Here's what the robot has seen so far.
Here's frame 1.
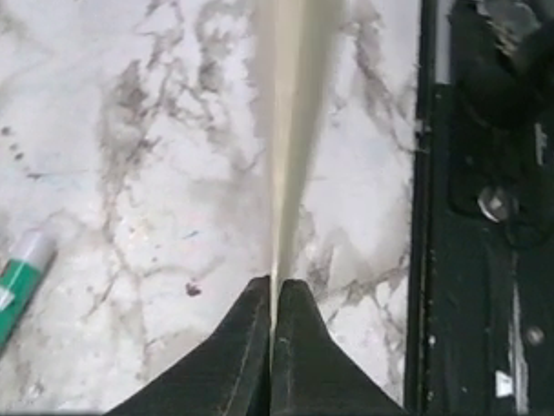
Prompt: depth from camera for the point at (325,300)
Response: about 46.0 centimetres

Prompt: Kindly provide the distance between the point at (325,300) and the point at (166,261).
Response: about 10.3 centimetres

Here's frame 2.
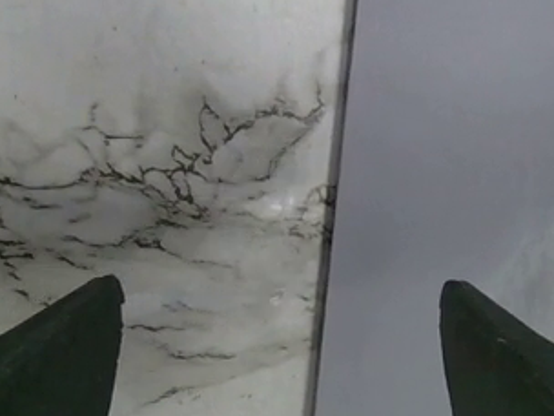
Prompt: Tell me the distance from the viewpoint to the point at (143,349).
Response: about 18.2 centimetres

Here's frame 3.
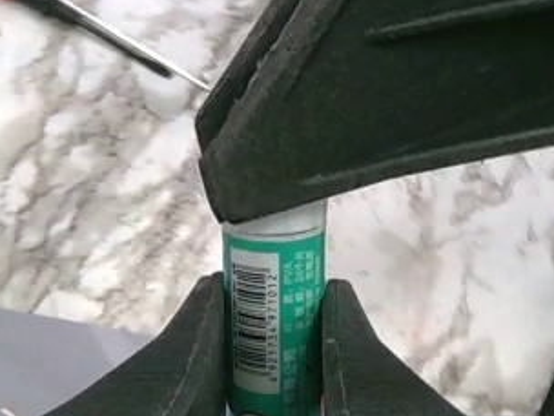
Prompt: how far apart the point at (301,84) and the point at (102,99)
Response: about 35.6 centimetres

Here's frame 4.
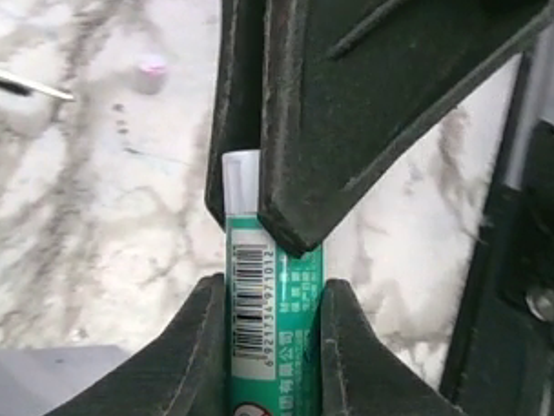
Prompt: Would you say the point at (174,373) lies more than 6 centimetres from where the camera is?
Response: yes

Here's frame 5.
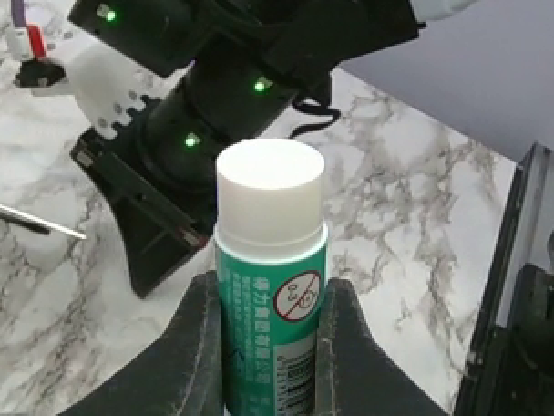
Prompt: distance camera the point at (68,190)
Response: about 56.5 centimetres

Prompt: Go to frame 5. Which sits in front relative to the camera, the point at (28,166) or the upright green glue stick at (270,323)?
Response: the upright green glue stick at (270,323)

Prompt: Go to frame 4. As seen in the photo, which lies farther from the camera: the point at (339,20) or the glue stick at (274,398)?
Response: the point at (339,20)

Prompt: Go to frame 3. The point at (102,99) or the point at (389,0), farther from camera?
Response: the point at (102,99)

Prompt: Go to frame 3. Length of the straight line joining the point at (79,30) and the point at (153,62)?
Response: about 5.1 centimetres

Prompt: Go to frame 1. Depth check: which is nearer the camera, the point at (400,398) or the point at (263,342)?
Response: the point at (263,342)

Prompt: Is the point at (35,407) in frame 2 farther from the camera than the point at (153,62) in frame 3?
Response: no

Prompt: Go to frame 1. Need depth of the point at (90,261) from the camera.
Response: about 43.7 centimetres

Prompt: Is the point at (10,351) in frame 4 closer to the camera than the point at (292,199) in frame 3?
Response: no

